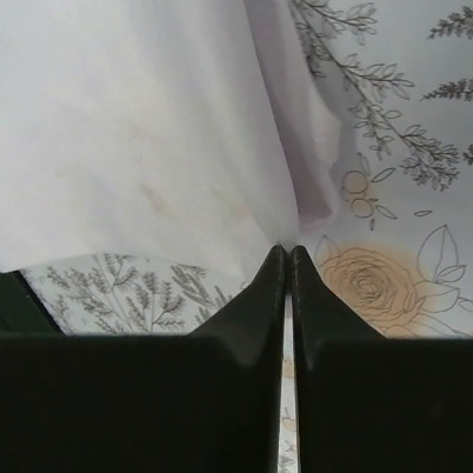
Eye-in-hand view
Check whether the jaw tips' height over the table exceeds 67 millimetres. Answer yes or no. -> No.
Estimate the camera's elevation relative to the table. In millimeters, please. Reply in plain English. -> The camera is 138 millimetres above the table.
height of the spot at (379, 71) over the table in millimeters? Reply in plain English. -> The spot at (379, 71) is 0 millimetres above the table.
